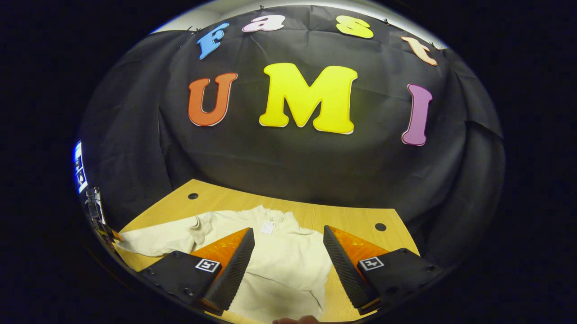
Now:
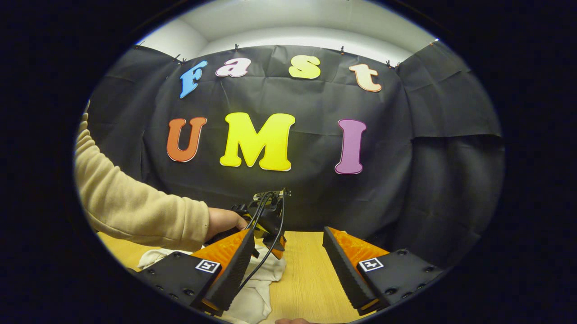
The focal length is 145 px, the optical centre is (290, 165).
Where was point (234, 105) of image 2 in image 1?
[273, 56]
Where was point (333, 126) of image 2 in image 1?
[400, 89]
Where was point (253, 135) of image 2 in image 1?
[304, 89]
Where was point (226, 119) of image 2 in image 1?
[265, 70]
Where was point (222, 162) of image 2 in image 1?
[262, 121]
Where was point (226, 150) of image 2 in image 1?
[268, 107]
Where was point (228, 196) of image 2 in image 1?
[270, 165]
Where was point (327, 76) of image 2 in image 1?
[381, 39]
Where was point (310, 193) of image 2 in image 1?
[371, 164]
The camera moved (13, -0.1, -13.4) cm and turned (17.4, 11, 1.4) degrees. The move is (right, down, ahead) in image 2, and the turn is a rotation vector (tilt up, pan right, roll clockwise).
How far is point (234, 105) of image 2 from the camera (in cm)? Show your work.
Same point in image 1: (273, 56)
Lens distortion: too large to triangulate
Depth by eye: about 70.0 cm
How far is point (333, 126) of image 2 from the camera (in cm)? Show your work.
Same point in image 1: (400, 89)
Lens distortion: too large to triangulate
Depth by eye: about 68.0 cm
